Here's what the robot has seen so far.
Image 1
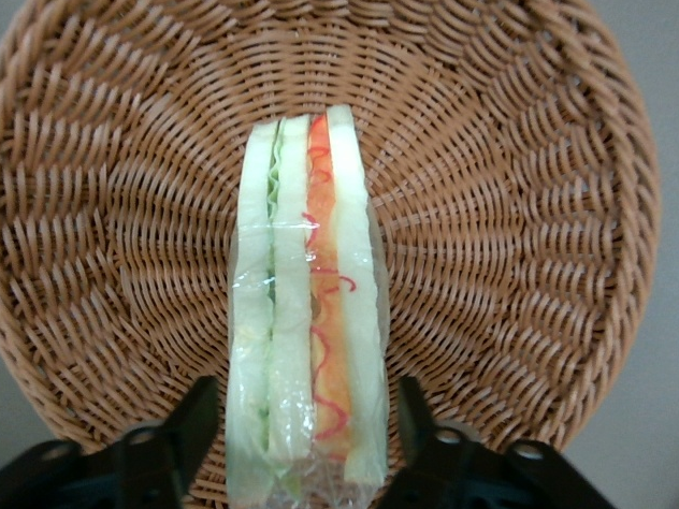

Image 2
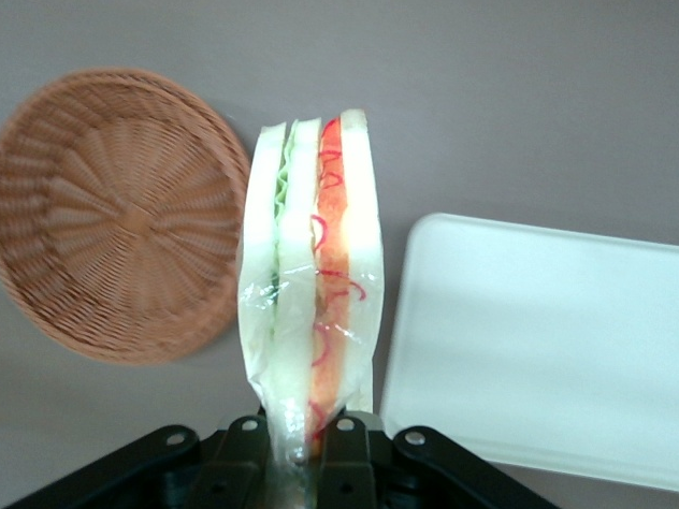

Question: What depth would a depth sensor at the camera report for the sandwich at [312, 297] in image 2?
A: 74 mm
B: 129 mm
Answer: B

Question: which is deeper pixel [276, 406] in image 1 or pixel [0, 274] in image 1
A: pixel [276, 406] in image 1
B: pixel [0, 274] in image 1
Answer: B

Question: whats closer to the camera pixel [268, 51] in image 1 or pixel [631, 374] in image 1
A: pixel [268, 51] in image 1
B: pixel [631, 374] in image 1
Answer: A

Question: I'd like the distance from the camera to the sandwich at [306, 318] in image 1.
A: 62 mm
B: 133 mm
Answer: B

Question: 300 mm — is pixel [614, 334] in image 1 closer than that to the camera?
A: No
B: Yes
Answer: B

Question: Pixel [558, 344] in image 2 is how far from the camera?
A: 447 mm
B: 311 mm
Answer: A

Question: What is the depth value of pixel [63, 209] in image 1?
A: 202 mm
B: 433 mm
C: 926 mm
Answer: A

